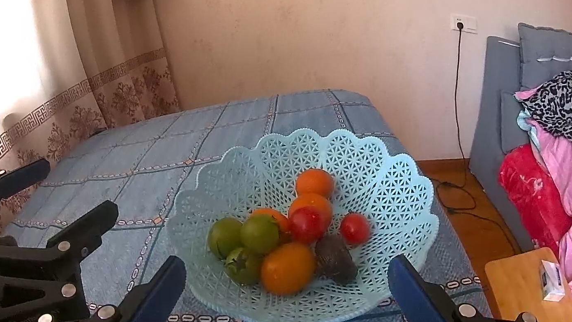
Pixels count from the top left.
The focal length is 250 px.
Prompt: If a laser dot intended for the green fruit at <224, 238> fell on the red fruit at <354, 227>, would the dot be off to the right or left of where it should be?
Response: Right.

Prompt: After rotating the frame by 180°, which direction from the green fruit at <224, 238>, right or left, would you look to find the red fruit at <354, 227>?
Response: Left.

